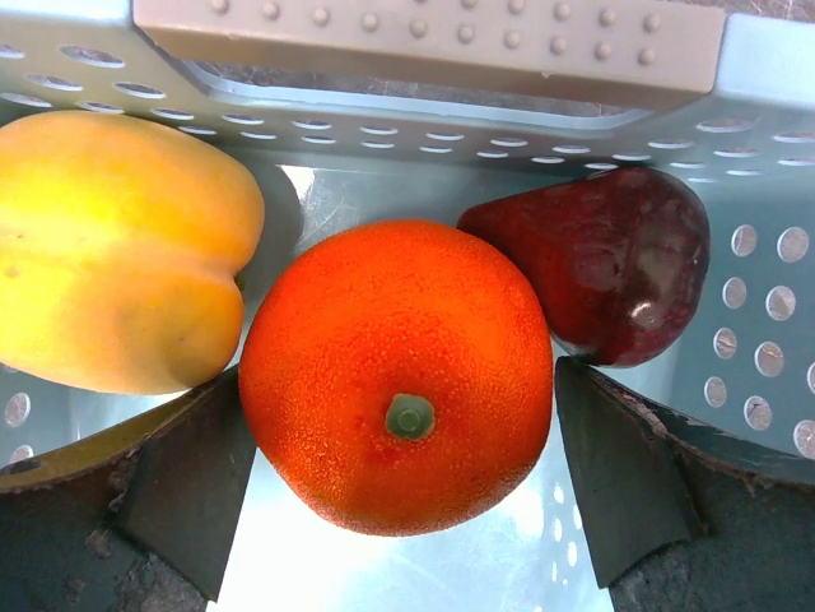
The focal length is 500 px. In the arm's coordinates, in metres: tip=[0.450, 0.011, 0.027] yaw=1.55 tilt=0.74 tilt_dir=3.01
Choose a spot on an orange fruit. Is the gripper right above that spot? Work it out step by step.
Orange fruit: pixel (395, 370)
Where the gripper would land: (407, 369)
Error right in the image ~ -0.006 m
Error up in the image ~ 0.014 m
Image right, in the arm's axes = (cos(yaw), sin(yaw)) = (cos(1.55), sin(1.55)) = (0.021, 1.000)
Image up, in the arm's axes = (-sin(yaw), cos(yaw)) = (-1.000, 0.021)
Move = error right * image right + error up * image up = -0.006 * (0.021, 1.000) + 0.014 * (-1.000, 0.021) = (-0.014, -0.006) m
New position = tip + move = (0.450, 0.011) + (-0.014, -0.006) = (0.436, 0.005) m
Length of the move = sqrt((-0.014)**2 + (-0.006)**2) = 0.015 m
Lined up (within 0.02 m)? 0.015 < 0.02, so yes
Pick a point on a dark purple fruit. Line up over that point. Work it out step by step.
Dark purple fruit: pixel (599, 274)
Where the gripper would land: (407, 369)
Error right in the image ~ 0.039 m
Error up in the image ~ 0.031 m
Image right, in the arm's axes = (cos(yaw), sin(yaw)) = (cos(1.55), sin(1.55)) = (0.021, 1.000)
Image up, in the arm's axes = (-sin(yaw), cos(yaw)) = (-1.000, 0.021)
Move = error right * image right + error up * image up = 0.039 * (0.021, 1.000) + 0.031 * (-1.000, 0.021) = (-0.030, 0.040) m
New position = tip + move = (0.450, 0.011) + (-0.030, 0.040) = (0.420, 0.051) m
Length of the move = sqrt((-0.030)**2 + 0.040**2) = 0.050 m
Lined up before moving (within 0.02 m)? 0.050 >= 0.02, so no
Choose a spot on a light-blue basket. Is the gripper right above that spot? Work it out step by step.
Light-blue basket: pixel (422, 116)
Where the gripper would land: (407, 369)
Error right in the image ~ 0.000 m
Error up in the image ~ 0.063 m
Image right, in the arm's axes = (cos(yaw), sin(yaw)) = (cos(1.55), sin(1.55)) = (0.021, 1.000)
Image up, in the arm's axes = (-sin(yaw), cos(yaw)) = (-1.000, 0.021)
Move = error right * image right + error up * image up = 0.000 * (0.021, 1.000) + 0.063 * (-1.000, 0.021) = (-0.063, 0.001) m
New position = tip + move = (0.450, 0.011) + (-0.063, 0.001) = (0.387, 0.012) m
Length of the move = sqrt((-0.063)**2 + 0.001**2) = 0.063 m
Lined up (within 0.02 m)? 0.063 >= 0.02, so no
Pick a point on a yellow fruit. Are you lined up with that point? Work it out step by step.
Yellow fruit: pixel (116, 250)
Where the gripper would land: (407, 369)
Error right in the image ~ -0.058 m
Error up in the image ~ 0.038 m
Image right, in the arm's axes = (cos(yaw), sin(yaw)) = (cos(1.55), sin(1.55)) = (0.021, 1.000)
Image up, in the arm's axes = (-sin(yaw), cos(yaw)) = (-1.000, 0.021)
Move = error right * image right + error up * image up = -0.058 * (0.021, 1.000) + 0.038 * (-1.000, 0.021) = (-0.039, -0.057) m
New position = tip + move = (0.450, 0.011) + (-0.039, -0.057) = (0.411, -0.046) m
Length of the move = sqrt((-0.039)**2 + (-0.057)**2) = 0.069 m
Lined up (within 0.02 m)? 0.069 >= 0.02, so no
